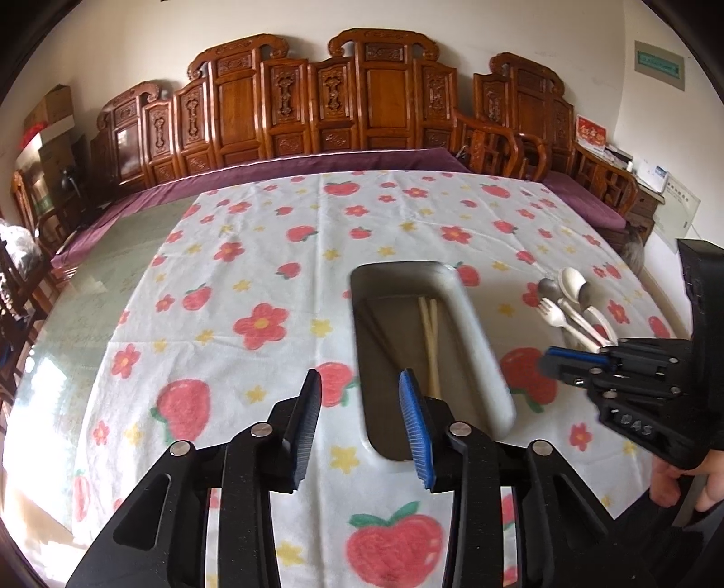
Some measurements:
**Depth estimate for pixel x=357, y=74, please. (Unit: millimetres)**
940

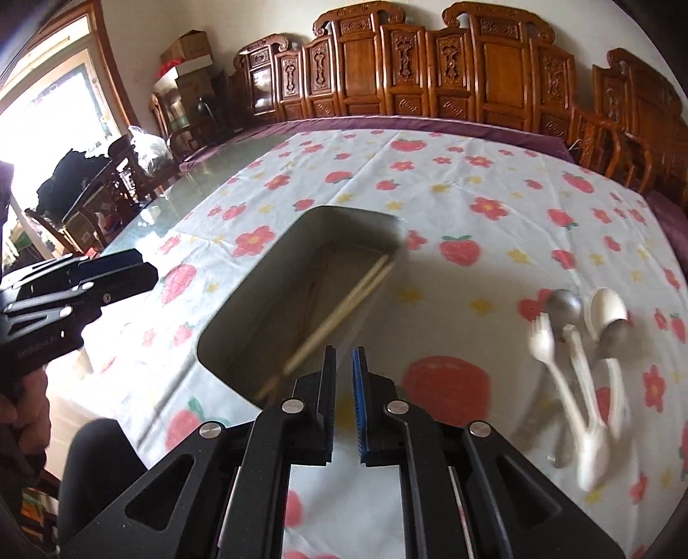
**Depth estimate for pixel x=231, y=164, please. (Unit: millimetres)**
659

